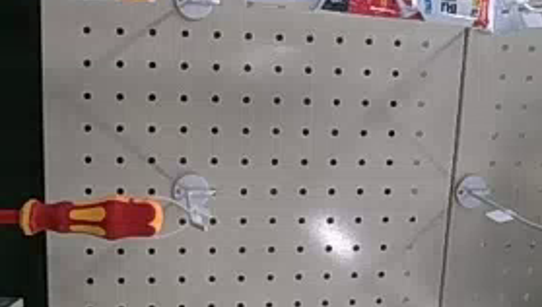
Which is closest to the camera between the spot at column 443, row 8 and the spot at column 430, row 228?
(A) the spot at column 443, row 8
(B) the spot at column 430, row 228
A
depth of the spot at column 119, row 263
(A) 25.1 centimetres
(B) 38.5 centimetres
B
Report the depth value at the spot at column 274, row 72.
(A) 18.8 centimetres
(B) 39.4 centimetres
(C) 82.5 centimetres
B
